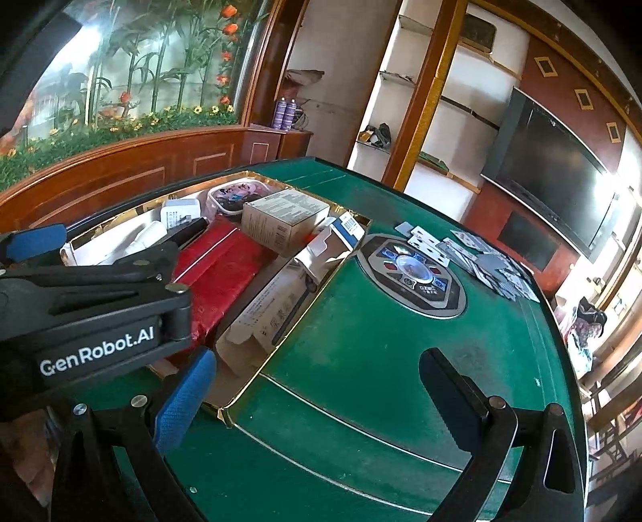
Input: Estimate the distance between the camera and the surface at (313,243). Report lengths in cm.
Output: 24.3 cm
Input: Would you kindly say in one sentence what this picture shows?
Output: It shows a robot's view of a green table with a box of assorted items, a round panel and scattered cards, in a room with wooden trim and a wall-mounted screen.
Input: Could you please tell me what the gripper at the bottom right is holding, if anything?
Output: Its jaws are open and it isn't holding anything.
Input: which one is more distant the surface at (292,482) or the round panel near (411,277)
Output: the round panel near (411,277)
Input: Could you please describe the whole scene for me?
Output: A green-topped table holds an open cardboard box filled with small cartons, a red item and other odds and ends, with a round panel built into the tabletop and cards spread out beyond it. Black robot gripper parts reach in from the edges of the view. Behind the table are wood-trimmed shelves, a large wall-mounted screen and a panel decorated with plants and flowers.
Input: Estimate the true distance between the point near (267,317) and the playing cards near (474,257). Report lengths in cm.
Output: 49.7 cm
